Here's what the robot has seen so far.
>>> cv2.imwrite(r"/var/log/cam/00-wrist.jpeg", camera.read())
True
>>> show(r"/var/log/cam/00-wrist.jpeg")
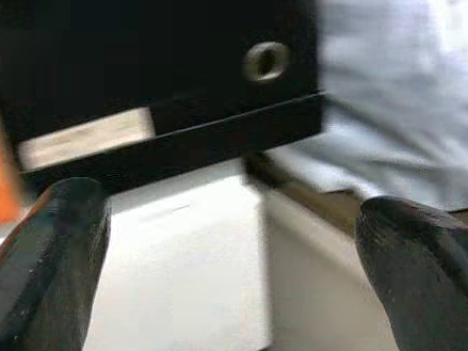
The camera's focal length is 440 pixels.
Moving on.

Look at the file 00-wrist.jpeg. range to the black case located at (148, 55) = 0.24 m
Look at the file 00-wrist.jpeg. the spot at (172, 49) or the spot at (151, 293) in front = the spot at (172, 49)
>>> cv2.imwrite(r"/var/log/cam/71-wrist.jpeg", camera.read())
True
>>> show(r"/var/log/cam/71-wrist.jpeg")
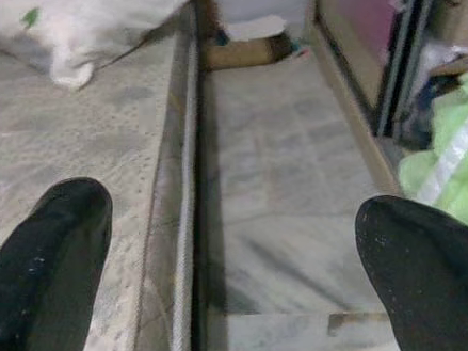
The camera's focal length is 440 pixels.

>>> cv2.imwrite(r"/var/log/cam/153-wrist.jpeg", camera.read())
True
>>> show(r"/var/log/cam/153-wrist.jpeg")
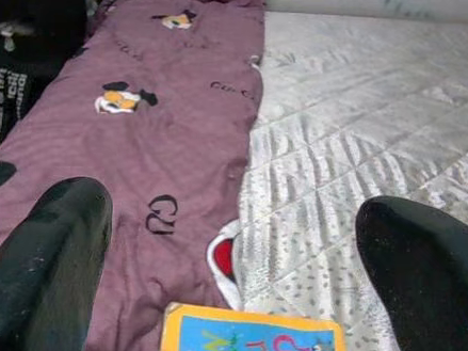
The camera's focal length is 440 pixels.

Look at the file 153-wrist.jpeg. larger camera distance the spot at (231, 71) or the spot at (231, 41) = the spot at (231, 41)
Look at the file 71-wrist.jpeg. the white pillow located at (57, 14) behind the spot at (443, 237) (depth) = 0.78 m
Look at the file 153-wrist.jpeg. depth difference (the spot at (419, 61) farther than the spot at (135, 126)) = 0.36 m
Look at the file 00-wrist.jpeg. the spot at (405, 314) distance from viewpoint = 0.08 m
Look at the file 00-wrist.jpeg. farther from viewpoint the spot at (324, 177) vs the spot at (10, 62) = the spot at (324, 177)
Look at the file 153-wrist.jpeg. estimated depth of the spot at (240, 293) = 0.49 m
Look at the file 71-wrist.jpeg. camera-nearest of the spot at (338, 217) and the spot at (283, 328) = the spot at (283, 328)
